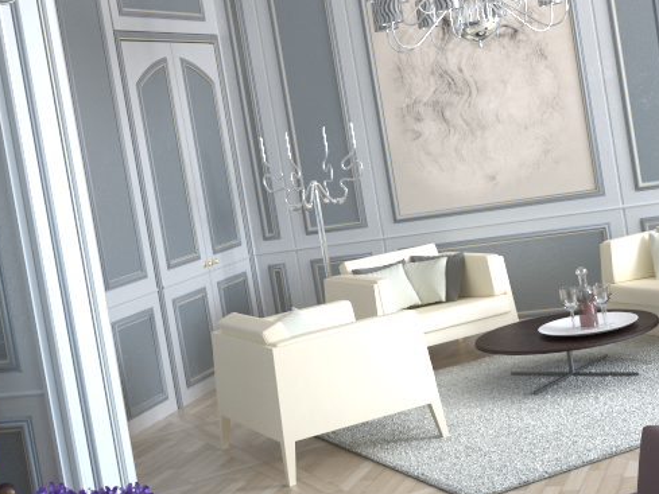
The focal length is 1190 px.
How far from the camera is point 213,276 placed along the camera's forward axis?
711 centimetres

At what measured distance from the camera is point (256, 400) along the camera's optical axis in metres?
4.99

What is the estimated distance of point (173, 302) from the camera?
21.8 ft

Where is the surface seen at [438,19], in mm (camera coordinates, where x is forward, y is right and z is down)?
(5463, 505, -1053)

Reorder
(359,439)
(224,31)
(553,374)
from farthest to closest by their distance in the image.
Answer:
(224,31) > (553,374) > (359,439)

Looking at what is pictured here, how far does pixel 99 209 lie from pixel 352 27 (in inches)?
81.0

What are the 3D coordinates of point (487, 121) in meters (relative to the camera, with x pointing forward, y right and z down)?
(6.98, 0.93, -0.74)

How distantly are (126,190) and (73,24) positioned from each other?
898mm

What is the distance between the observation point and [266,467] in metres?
5.08

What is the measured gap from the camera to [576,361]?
5.99m

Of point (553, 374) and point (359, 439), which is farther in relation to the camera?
point (553, 374)

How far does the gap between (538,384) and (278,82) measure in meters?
2.76

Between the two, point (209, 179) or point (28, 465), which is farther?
point (209, 179)

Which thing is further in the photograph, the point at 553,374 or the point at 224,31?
the point at 224,31

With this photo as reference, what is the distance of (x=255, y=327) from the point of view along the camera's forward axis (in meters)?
4.95

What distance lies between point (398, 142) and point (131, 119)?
5.44ft

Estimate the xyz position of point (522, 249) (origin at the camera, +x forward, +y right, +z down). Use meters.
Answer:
(7.01, 1.14, 0.02)

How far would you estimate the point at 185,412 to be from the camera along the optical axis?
6.46 metres

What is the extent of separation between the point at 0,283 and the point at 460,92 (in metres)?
3.73

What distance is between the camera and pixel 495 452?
4.67 metres

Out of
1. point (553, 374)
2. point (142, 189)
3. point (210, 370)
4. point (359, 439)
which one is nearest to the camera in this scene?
point (359, 439)

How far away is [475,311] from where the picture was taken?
6.33 meters

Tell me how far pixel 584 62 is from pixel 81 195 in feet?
11.7
